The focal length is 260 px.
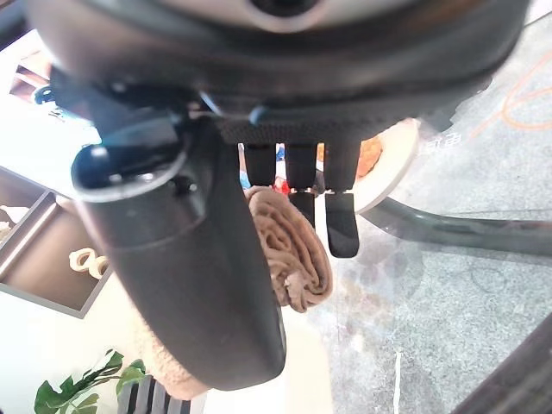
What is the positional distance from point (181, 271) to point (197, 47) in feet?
0.163

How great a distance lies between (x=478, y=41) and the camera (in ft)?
0.146

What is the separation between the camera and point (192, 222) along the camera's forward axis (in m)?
0.063

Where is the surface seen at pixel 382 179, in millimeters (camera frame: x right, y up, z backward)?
(166, 55, -403)

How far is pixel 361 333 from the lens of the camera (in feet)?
2.397

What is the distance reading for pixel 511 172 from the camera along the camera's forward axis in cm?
59.9

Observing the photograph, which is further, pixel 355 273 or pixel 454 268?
pixel 355 273

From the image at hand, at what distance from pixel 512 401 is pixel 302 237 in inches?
7.33

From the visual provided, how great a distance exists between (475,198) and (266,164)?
27.96 inches

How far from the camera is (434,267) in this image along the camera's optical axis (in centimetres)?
65.0

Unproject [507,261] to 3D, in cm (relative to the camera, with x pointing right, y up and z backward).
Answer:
(46.6, -9.3, -52.0)

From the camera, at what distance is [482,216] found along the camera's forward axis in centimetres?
60.7

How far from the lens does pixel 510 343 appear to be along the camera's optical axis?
1.452 feet

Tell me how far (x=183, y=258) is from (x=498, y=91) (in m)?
1.020

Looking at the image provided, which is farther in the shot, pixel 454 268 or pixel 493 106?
pixel 493 106

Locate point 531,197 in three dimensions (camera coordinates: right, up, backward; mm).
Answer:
(531, 36, -535)

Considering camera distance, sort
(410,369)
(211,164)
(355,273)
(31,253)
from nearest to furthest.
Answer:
(211,164) → (410,369) → (355,273) → (31,253)

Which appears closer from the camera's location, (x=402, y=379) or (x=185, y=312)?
(x=185, y=312)

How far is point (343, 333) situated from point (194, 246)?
83.6cm

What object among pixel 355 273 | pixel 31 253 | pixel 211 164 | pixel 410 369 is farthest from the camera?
pixel 31 253

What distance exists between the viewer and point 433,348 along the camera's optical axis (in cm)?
54.6

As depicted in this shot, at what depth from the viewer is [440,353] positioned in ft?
1.738
